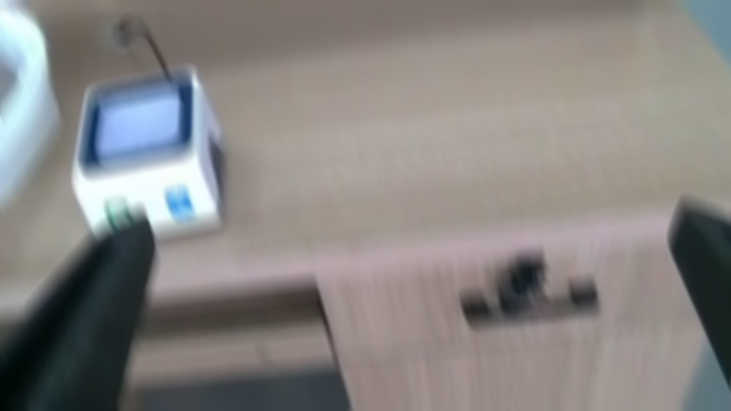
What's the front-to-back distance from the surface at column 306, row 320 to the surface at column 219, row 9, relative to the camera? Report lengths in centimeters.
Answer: 21 centimetres.
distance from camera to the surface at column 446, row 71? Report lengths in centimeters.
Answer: 64 centimetres.
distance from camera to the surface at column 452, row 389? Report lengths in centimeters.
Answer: 67 centimetres.
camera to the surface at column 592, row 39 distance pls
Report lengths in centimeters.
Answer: 65 centimetres.
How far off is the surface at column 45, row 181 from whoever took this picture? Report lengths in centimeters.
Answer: 58 centimetres.
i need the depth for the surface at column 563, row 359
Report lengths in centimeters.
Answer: 64 centimetres.
